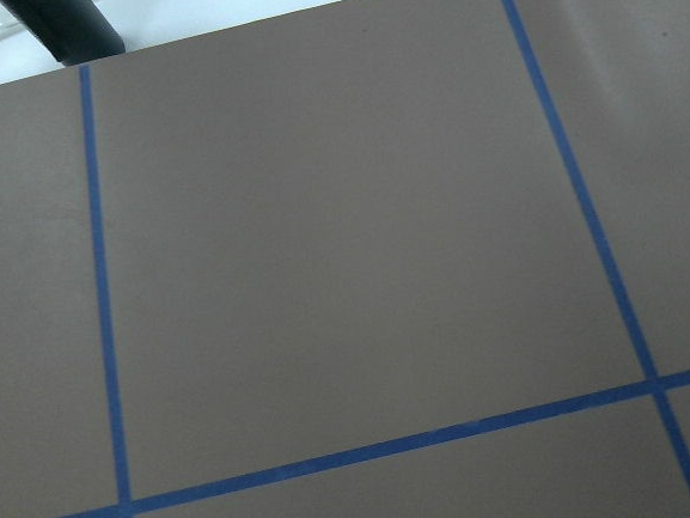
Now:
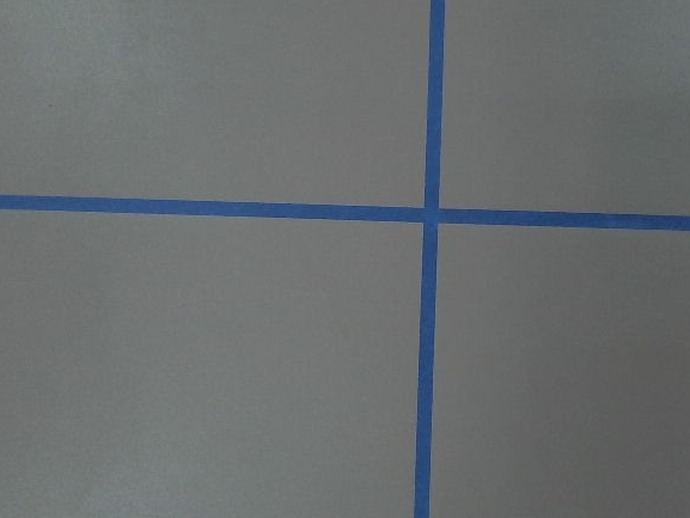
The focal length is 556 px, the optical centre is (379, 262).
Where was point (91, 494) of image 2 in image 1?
out of view
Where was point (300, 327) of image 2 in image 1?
out of view
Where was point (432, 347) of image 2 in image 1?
out of view
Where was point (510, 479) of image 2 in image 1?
out of view
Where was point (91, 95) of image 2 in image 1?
out of view
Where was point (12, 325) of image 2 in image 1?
out of view
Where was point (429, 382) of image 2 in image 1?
out of view
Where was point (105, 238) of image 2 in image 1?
out of view
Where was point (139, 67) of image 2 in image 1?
out of view
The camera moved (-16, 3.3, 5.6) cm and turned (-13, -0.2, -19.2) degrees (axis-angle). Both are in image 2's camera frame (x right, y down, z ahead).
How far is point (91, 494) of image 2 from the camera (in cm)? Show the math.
In image 1: out of view, so can't triangulate
Depth ~ 37.5 cm
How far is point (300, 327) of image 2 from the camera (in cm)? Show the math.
In image 1: out of view, so can't triangulate
Depth ~ 37.3 cm
